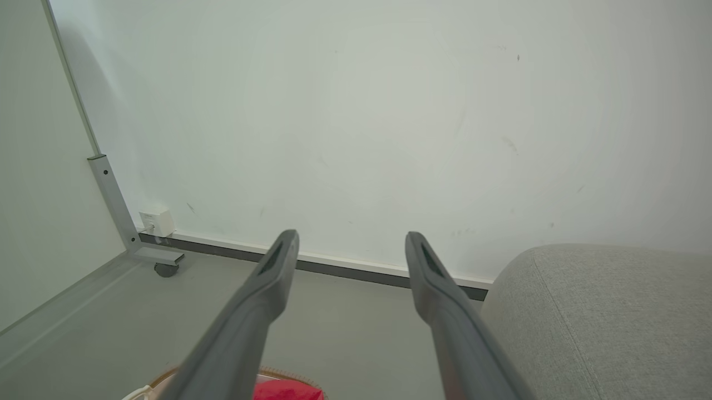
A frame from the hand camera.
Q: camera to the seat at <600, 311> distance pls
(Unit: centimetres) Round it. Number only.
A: 28
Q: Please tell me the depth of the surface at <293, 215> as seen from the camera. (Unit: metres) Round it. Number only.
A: 0.78
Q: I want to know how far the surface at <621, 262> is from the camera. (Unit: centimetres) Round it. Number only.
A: 33
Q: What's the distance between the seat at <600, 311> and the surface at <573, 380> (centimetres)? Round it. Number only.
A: 9
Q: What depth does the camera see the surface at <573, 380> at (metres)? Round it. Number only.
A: 0.24
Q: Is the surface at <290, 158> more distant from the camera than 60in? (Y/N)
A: N.
